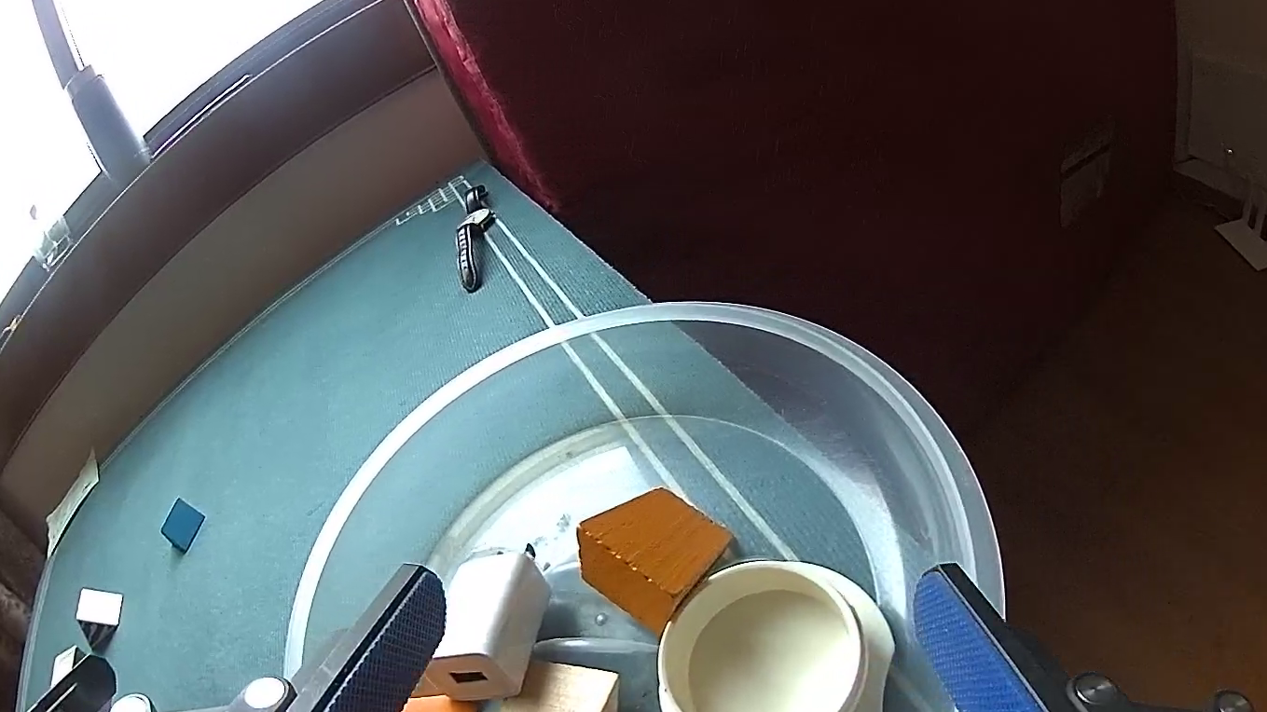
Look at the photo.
To bring the cream lid toward the white charger cube @ <494, 628>, should the gripper drag it rightward in the image?
A: yes
B: no
B
Suppose a pointer is wrongly resting on the cream lid instead of the white charger cube @ <494, 628>. To fix it, should it slide left or right in the picture?
A: left
B: right
A
